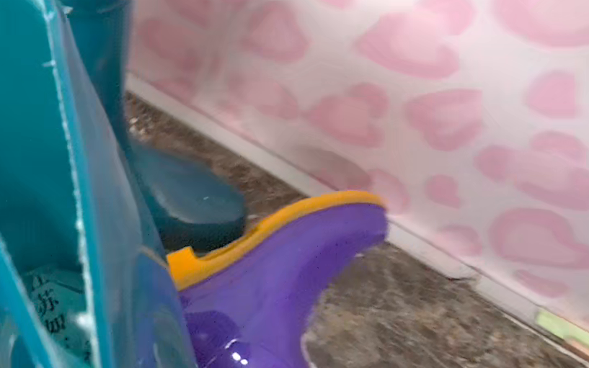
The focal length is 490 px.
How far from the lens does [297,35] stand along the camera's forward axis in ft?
1.380

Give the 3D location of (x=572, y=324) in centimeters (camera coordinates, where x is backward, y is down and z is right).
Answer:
(-54.1, 11.2, 22.7)

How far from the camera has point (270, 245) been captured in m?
0.385

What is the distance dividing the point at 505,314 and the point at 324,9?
11.90 inches

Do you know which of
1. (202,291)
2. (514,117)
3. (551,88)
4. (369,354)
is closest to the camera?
(202,291)

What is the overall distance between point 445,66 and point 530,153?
0.089m

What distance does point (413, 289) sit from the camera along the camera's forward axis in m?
0.502

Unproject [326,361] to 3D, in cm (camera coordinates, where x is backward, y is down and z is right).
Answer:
(-44.4, 13.6, 1.9)

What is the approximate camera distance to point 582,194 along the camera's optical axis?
0.443 metres

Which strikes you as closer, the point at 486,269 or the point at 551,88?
the point at 551,88

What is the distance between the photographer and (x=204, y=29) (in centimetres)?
44.9

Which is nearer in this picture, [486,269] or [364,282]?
[364,282]

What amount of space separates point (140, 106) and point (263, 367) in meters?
0.282

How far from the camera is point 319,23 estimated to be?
1.335ft

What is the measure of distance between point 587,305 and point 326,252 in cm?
25.6

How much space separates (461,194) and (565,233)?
0.241ft

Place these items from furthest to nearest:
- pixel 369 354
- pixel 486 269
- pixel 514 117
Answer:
pixel 486 269 > pixel 369 354 > pixel 514 117

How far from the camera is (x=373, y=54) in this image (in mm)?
413

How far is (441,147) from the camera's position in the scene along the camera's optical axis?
457 millimetres

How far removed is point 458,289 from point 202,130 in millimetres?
273

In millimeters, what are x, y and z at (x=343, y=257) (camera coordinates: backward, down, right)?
(-420, 53, 32)

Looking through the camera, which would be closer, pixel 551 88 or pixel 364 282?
pixel 551 88

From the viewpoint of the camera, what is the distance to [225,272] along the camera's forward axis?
1.223ft
